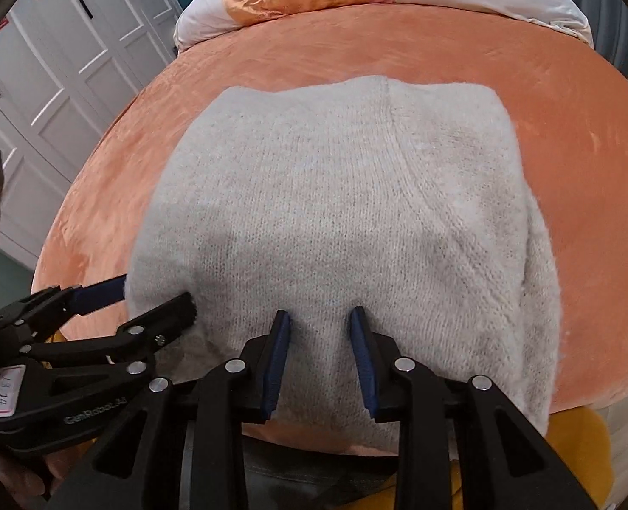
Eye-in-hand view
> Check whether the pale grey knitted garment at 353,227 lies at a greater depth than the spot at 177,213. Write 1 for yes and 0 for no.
0
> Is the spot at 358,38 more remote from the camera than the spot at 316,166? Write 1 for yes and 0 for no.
1
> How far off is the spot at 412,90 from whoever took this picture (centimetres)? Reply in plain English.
The spot at 412,90 is at a depth of 14.6 cm.
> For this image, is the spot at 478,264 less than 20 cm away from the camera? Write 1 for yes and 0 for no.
1
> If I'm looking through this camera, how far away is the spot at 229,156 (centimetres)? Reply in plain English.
From where the picture was taken, the spot at 229,156 is about 15.5 cm away.
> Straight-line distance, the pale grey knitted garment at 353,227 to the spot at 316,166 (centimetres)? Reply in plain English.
A string stretched from the pale grey knitted garment at 353,227 to the spot at 316,166 would measure 4.4 cm.
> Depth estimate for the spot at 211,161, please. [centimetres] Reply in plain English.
The spot at 211,161 appears at a camera distance of 15.7 cm.
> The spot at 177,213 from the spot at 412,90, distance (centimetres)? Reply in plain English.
A straight line from the spot at 177,213 to the spot at 412,90 would be 17.6 cm long.
